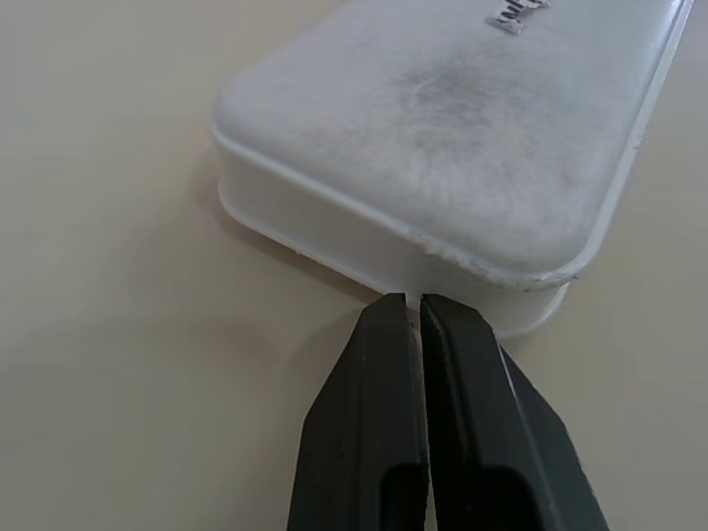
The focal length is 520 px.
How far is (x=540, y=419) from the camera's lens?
0.211ft

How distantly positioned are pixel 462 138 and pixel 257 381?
63 mm

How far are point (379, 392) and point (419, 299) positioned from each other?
0.117 ft

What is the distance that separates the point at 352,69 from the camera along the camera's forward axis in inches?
4.52

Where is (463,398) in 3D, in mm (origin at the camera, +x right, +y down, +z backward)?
(14, 17, -64)

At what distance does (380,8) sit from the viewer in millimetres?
133

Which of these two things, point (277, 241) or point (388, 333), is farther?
point (277, 241)

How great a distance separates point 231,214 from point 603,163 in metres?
0.081

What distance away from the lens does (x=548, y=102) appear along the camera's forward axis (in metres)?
0.111

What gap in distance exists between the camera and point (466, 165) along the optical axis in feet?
0.317

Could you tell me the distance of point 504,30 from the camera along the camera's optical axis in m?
0.129

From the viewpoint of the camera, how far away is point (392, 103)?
107mm

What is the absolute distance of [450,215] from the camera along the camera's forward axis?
9.0 cm

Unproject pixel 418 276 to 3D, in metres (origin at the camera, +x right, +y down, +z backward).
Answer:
(0.012, 0.002, -0.098)

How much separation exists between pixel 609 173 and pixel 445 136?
3.4 cm

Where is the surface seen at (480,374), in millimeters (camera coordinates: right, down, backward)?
(17, 15, -68)

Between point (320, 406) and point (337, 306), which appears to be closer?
point (320, 406)

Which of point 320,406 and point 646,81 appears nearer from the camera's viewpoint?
point 320,406

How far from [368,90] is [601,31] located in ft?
0.235

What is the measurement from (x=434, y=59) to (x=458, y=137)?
1.12 inches

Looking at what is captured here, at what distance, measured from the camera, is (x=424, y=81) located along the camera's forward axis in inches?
4.45
